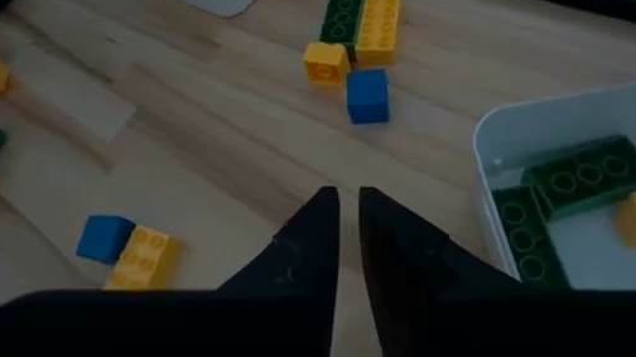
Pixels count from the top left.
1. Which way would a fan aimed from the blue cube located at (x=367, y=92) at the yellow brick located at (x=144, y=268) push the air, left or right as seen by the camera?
Left
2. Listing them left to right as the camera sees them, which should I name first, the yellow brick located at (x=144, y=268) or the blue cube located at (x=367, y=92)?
The yellow brick
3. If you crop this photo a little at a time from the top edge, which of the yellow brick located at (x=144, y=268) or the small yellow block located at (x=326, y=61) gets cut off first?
The small yellow block
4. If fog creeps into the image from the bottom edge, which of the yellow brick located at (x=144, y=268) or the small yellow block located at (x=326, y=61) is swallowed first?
The yellow brick
